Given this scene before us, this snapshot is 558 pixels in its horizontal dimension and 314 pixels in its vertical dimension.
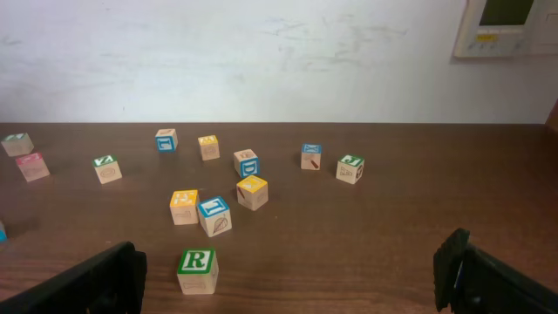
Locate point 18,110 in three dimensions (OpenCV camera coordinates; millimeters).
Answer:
(-583, -103, 634)

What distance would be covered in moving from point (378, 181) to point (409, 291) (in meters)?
0.186

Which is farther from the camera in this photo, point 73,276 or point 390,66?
point 390,66

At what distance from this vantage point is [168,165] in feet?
1.560

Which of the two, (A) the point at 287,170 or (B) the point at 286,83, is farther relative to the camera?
(B) the point at 286,83

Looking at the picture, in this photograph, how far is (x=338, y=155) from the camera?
1.635ft

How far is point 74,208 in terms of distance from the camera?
0.381 meters

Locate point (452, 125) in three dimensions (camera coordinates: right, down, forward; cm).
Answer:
(38.4, -6.7, 61.1)

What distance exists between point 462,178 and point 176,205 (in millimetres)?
418

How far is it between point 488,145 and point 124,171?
654 mm

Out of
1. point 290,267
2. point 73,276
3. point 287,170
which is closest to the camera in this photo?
point 73,276

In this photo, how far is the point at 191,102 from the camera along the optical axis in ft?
2.021

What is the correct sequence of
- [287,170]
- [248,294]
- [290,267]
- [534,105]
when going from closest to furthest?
[248,294], [290,267], [287,170], [534,105]

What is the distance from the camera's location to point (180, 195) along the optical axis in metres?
0.351

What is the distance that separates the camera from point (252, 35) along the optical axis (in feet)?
1.784

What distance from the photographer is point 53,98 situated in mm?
618

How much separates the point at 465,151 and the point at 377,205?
0.831ft

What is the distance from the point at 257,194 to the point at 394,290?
185 mm

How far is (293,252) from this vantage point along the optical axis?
0.311 metres

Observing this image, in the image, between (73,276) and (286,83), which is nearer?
(73,276)

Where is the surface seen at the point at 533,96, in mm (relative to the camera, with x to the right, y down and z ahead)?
(543, -126, 593)

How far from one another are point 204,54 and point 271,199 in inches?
13.47

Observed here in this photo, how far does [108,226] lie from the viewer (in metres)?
0.351
